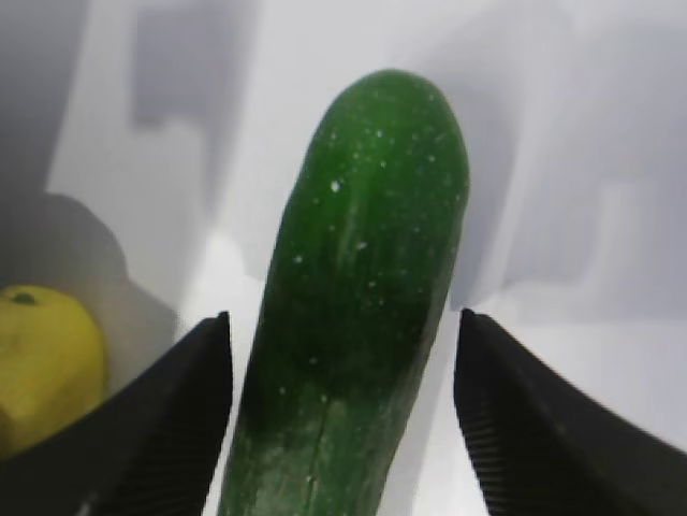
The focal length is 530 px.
Sweeping across the image from its right edge, which of the dark green cucumber or the yellow lemon would the gripper draw level with first?

the dark green cucumber

Which direction, left or right, in the image should the yellow lemon be carried to place it onto the dark green cucumber?

right

